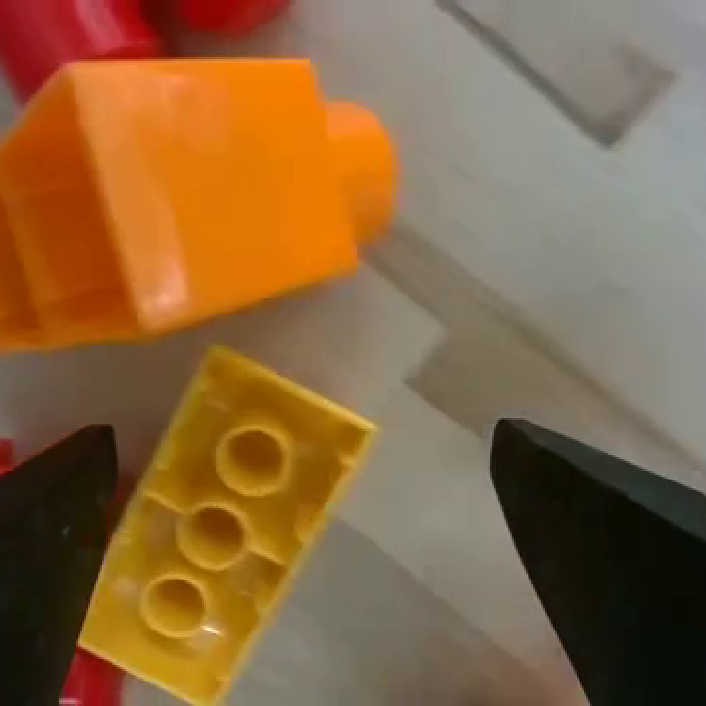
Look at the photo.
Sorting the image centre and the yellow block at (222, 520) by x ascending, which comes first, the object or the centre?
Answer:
the object
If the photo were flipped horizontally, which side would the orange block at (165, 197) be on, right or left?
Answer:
right
